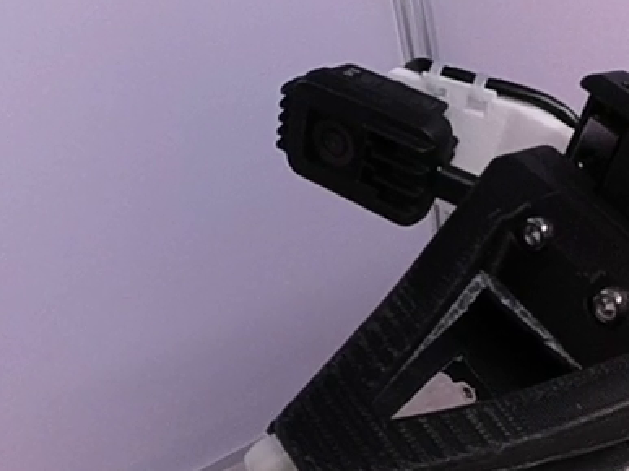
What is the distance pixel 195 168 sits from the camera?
539mm

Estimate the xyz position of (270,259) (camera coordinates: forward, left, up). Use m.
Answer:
(0.600, 0.046, -0.025)

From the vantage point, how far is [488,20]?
563 millimetres

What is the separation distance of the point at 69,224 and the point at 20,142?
0.086m

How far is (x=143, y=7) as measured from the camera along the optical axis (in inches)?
18.97

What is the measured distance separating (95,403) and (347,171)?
453mm

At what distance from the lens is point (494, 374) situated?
0.122m

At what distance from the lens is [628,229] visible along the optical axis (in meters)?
0.105

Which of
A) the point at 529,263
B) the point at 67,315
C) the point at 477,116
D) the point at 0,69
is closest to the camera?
the point at 529,263

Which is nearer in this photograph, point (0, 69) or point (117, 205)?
point (0, 69)

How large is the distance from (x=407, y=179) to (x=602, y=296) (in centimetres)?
7.3

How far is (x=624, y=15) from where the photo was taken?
1.415ft

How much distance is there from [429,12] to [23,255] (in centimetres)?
50.6

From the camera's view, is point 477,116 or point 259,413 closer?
point 477,116

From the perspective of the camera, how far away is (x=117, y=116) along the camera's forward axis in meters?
0.489

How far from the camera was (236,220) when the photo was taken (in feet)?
1.876

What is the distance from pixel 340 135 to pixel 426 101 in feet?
0.088

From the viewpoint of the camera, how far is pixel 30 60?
43.8 centimetres

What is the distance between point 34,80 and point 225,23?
7.47 inches

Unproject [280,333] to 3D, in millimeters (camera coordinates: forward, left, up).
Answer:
(623, 38, -107)

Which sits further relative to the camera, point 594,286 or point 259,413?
point 259,413

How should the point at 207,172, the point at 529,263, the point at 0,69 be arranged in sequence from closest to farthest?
the point at 529,263 < the point at 0,69 < the point at 207,172

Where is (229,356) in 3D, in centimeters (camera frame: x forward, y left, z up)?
(59.3, 8.9, -12.7)
